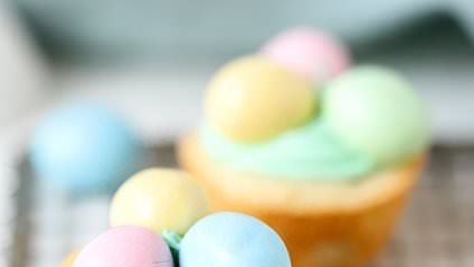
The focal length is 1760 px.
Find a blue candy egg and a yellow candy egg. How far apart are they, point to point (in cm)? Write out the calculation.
Blue candy egg: pixel (235, 263), depth ~ 30.0 cm
Yellow candy egg: pixel (257, 99), depth ~ 35.6 cm
Gap in the image plane ~ 3.5 cm
Depth gap = 35.6 - 30.0 = 5.6 cm
Straight-line distance = sqrt(gap in the image plane**2 + depth gap**2) = sqrt(3.5**2 + 5.6**2) = 6.6 cm
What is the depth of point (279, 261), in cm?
30.4
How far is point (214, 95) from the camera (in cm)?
36.4
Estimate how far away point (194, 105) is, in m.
0.448
